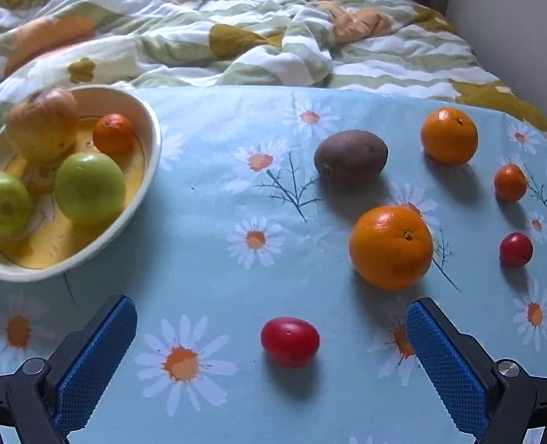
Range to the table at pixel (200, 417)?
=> 17.2 centimetres
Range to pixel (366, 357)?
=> 19.8 centimetres
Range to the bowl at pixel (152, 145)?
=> 23.0 centimetres
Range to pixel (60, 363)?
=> 6.6 centimetres
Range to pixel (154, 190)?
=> 25.3 centimetres
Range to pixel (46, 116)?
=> 20.7 centimetres
